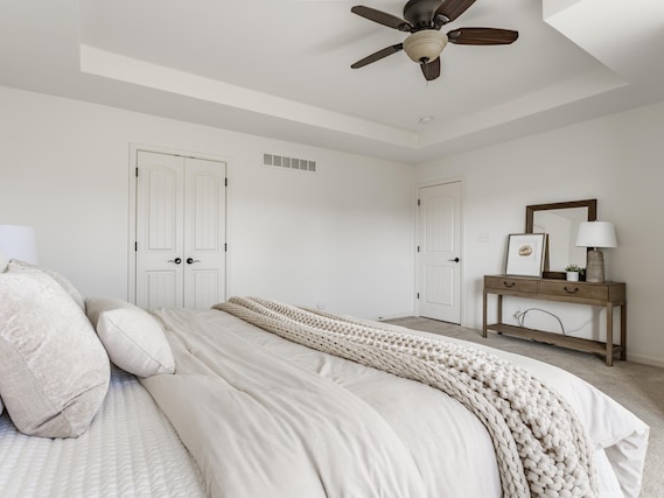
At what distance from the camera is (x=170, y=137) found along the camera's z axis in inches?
152

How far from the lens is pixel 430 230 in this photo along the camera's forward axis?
556 centimetres

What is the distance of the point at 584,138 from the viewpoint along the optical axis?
157 inches

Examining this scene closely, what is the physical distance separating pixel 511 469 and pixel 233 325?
146cm

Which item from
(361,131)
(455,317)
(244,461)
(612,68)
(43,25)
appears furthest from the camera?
(455,317)

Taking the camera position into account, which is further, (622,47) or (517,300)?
(517,300)

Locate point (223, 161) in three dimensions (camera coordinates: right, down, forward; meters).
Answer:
(-1.22, -0.98, 4.18)

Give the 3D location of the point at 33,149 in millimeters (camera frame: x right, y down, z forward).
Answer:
(-2592, -861, 3196)

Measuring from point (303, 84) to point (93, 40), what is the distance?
5.53ft

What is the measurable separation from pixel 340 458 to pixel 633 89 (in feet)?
12.7

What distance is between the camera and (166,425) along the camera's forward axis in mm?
914

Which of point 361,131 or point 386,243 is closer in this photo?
point 361,131

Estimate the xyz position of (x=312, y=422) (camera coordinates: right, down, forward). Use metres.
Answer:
(-0.05, 0.40, 0.86)

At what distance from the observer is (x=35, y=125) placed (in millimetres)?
3206

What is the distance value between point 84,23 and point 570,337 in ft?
16.4

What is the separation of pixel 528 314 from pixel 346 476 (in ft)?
14.2

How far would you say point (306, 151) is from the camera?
4.81 m

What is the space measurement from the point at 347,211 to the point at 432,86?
202cm

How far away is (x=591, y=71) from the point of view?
10.8 ft

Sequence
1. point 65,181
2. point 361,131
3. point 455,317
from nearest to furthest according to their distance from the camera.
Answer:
point 65,181 < point 361,131 < point 455,317

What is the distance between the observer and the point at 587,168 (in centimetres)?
398

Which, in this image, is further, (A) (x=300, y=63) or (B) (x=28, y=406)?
(A) (x=300, y=63)

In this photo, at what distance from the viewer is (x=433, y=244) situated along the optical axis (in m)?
5.52
